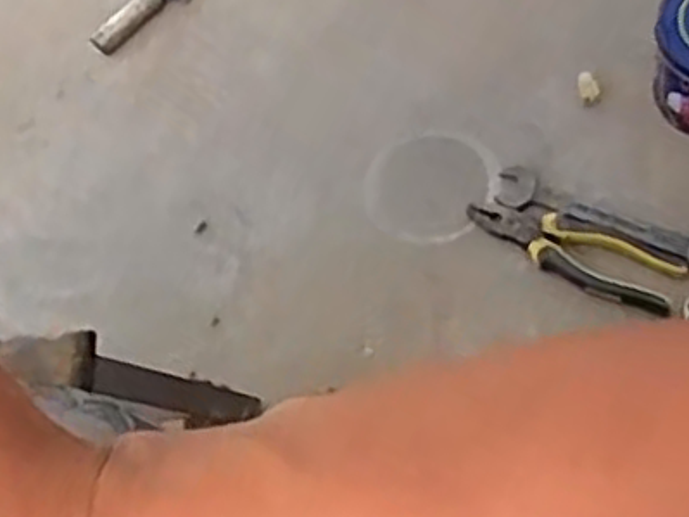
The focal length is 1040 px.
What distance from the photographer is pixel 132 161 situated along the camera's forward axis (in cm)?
101.0

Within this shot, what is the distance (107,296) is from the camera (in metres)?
0.947

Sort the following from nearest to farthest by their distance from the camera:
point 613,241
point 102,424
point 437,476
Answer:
point 437,476, point 102,424, point 613,241

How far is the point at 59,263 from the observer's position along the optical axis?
97.6 cm

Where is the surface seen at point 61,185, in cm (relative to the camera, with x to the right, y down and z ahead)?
(-25.4, -6.6, 101.5)

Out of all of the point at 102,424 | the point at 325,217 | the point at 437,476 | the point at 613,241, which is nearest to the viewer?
the point at 437,476

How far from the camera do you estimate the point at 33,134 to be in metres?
1.046

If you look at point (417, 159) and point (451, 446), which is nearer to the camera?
point (451, 446)

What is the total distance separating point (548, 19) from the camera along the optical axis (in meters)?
1.004

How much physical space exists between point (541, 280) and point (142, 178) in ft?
1.264

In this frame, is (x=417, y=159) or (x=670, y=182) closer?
(x=670, y=182)

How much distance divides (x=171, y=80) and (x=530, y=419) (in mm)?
767

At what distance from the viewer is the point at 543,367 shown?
346 mm

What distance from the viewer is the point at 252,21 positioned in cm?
104.9

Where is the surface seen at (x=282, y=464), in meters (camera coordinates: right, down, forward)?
(-0.019, 0.064, 0.330)

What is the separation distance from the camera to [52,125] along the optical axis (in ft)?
3.428

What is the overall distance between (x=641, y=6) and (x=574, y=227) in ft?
0.785

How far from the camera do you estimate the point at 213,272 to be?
931 mm

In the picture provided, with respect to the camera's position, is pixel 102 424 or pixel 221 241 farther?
pixel 221 241

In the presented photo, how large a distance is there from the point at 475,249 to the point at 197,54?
1.149 ft

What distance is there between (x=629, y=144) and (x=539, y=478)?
60.6cm

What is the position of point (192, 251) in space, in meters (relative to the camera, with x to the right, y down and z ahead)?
(-0.129, -0.005, 0.947)

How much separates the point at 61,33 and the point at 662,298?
63.4cm
